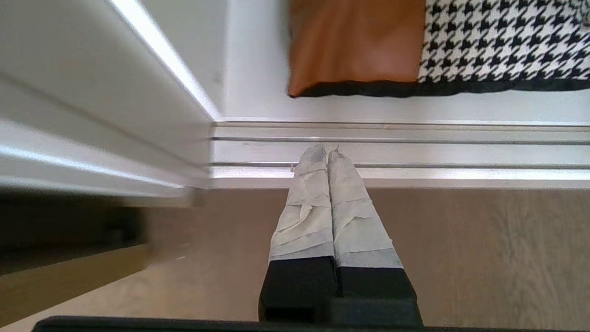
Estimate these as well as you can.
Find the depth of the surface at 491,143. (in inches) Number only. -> 20.3
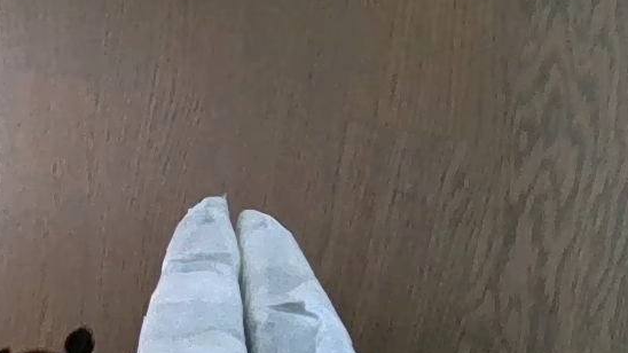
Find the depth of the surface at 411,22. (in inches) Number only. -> 25.2
